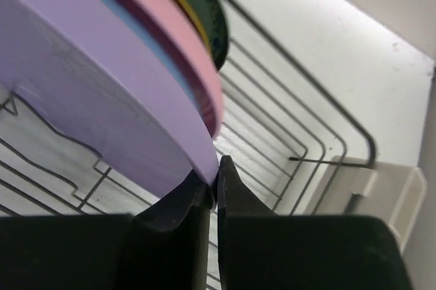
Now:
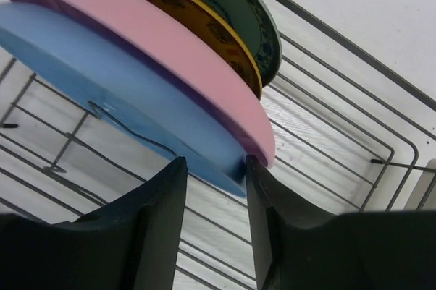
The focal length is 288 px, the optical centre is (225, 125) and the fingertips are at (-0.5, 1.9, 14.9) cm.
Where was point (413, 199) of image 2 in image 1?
[320, 186]
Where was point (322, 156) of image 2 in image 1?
[252, 152]
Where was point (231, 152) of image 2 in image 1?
[190, 107]
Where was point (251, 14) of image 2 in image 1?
[207, 9]
